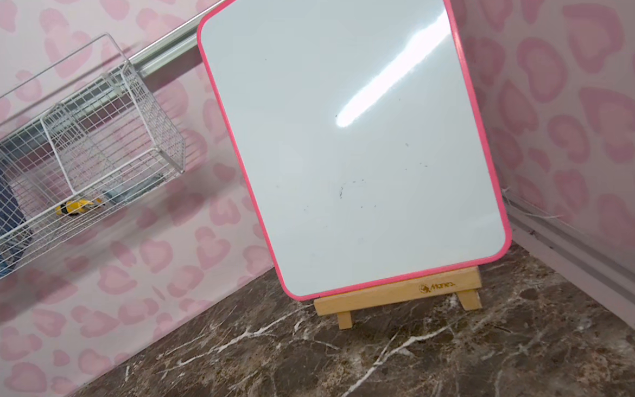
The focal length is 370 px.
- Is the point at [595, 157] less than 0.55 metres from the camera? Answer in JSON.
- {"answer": true}
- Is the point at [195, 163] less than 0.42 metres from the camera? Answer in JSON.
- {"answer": false}
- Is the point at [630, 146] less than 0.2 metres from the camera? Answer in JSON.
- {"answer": false}
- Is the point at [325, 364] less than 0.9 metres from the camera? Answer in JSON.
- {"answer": true}
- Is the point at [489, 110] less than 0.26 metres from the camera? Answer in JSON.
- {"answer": false}
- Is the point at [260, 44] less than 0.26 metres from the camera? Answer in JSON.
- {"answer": false}
